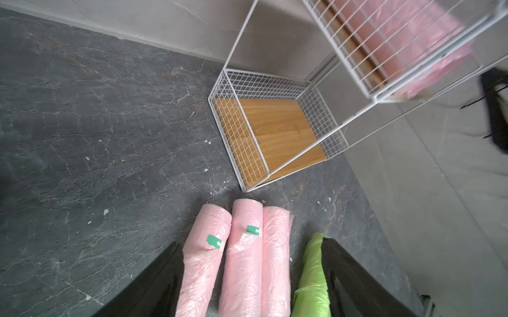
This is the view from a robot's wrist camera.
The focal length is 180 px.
1. Lateral offset, tool tip to the teal sticker at (x=214, y=241)?
Left 0.047 metres
2. How far is the green roll at (x=311, y=302) from my fingertips?
0.236 metres
3. how much sideways and how much vertical for the gripper to target the longer pink roll at (x=202, y=254)
Left 0.058 metres, down 0.099 metres
4. What's the approach-axis offset to the teal sticker at (x=214, y=241) from the fingertips?
0.083 metres
